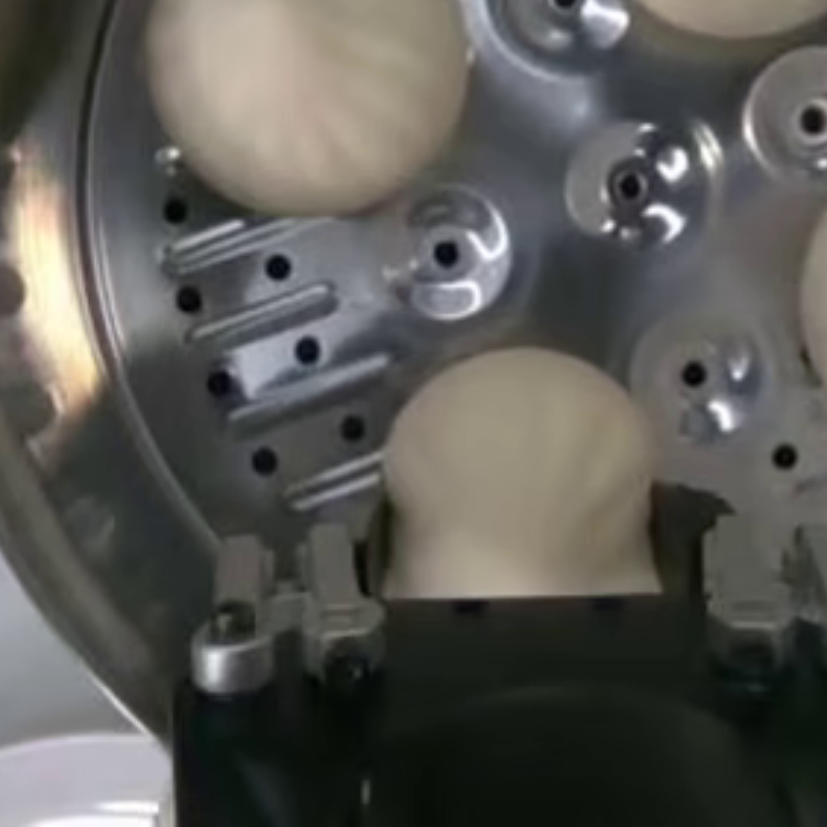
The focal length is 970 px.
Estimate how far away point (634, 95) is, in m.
0.24
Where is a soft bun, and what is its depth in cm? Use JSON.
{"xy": [520, 476], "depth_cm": 22.6}
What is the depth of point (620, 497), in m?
0.23
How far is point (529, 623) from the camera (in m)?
0.17
